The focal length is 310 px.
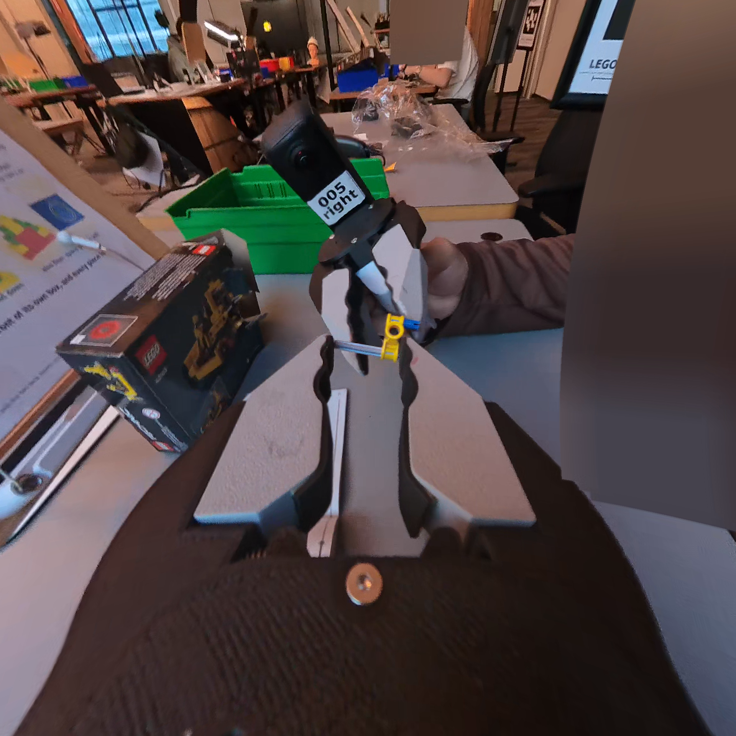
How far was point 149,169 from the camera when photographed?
2.660m

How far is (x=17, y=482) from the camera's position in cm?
17.1

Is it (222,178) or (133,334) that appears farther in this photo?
(222,178)

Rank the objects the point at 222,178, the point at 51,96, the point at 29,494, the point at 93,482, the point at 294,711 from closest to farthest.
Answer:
the point at 294,711
the point at 29,494
the point at 93,482
the point at 222,178
the point at 51,96

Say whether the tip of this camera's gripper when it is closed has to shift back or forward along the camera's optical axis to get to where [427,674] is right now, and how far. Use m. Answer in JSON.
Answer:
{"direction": "back", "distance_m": 0.111}

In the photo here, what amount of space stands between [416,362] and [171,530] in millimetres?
84

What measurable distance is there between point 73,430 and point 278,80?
5222mm

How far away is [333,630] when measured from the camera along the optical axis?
0.045 meters

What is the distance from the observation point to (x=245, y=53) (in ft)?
10.122

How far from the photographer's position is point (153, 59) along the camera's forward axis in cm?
303.9

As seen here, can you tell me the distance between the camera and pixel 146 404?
209 mm

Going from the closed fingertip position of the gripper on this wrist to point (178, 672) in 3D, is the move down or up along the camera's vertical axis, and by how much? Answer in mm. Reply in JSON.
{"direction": "down", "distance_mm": 55}

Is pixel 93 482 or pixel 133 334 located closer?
pixel 133 334

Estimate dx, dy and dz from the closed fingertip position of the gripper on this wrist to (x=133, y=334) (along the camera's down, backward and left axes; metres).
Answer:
(-0.006, -0.037, 0.143)

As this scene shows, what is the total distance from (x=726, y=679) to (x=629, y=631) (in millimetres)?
213

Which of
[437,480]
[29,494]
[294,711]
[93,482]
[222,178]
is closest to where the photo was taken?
[294,711]

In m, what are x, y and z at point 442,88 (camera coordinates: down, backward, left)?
(-2.111, -2.331, -0.566)

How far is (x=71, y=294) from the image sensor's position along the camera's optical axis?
24.7 cm

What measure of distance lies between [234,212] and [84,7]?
23.381 ft

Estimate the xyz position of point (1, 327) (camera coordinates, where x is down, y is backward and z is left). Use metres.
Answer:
(-0.027, -0.204, 0.243)

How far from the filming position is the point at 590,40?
1.759 ft

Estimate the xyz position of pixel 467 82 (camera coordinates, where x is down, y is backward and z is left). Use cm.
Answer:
(-213.9, -231.1, -74.4)

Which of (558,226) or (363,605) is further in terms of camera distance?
(558,226)

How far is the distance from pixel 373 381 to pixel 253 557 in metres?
0.252

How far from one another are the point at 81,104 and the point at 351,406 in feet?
18.274

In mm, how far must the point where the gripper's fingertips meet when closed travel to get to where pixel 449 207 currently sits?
515

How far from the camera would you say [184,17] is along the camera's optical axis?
7.622 feet
